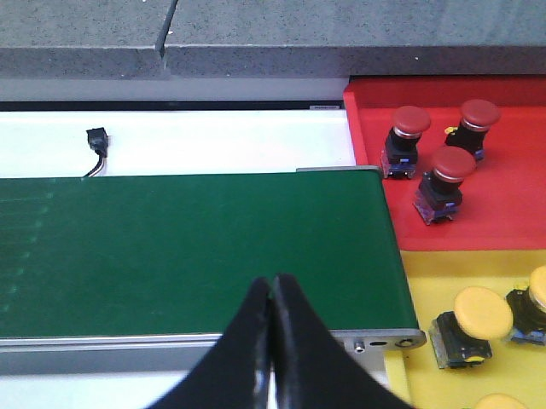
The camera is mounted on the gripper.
the red tray seen at (501,215) left or right of hand ... right
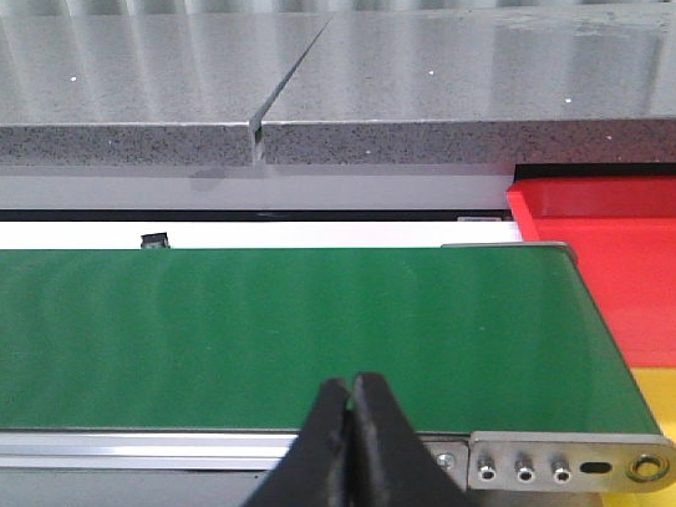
the green conveyor belt left or right of hand ... right
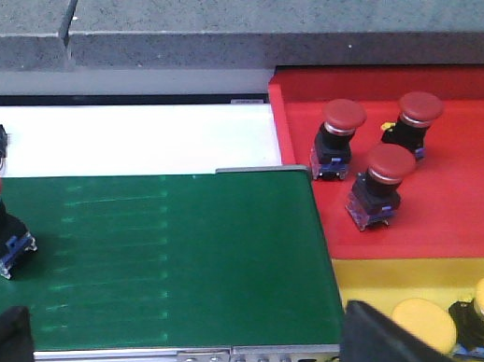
the yellow tray seen at (381,284) left or right of hand ... right
